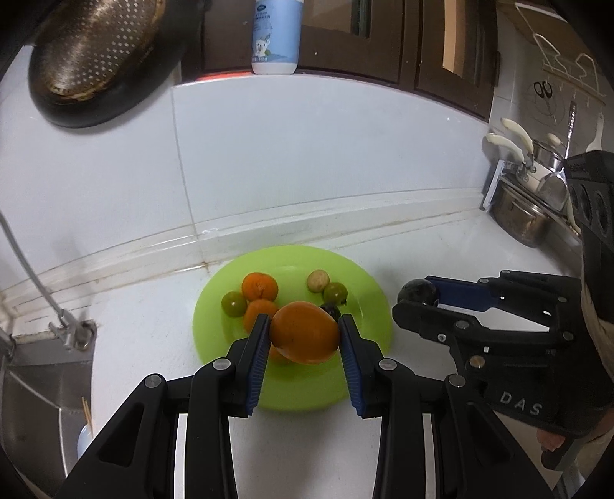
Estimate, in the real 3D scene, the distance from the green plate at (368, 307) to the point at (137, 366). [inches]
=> 10.9 in
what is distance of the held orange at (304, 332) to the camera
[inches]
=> 4.1 in
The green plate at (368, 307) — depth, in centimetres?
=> 26.4 cm
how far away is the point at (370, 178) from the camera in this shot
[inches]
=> 14.2 in
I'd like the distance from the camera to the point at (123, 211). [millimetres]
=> 236 mm
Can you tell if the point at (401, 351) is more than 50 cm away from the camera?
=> no
